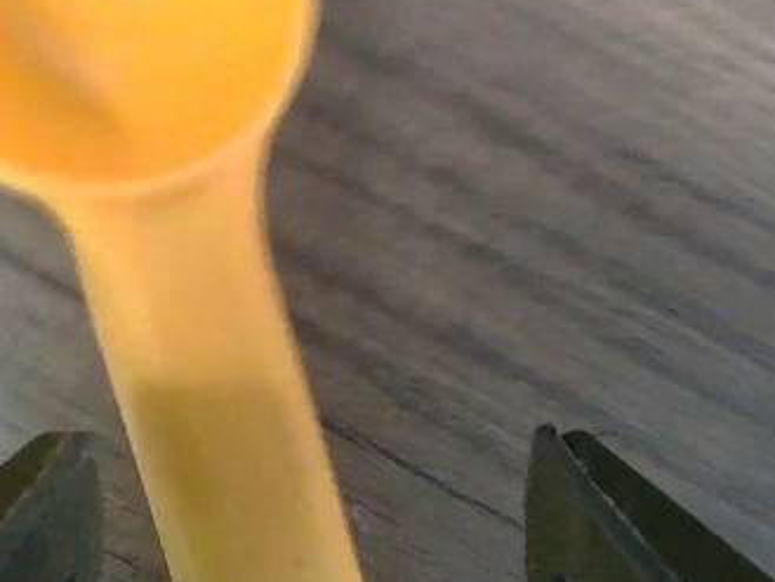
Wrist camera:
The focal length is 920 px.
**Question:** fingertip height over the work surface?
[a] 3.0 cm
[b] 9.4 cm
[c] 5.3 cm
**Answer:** [c]

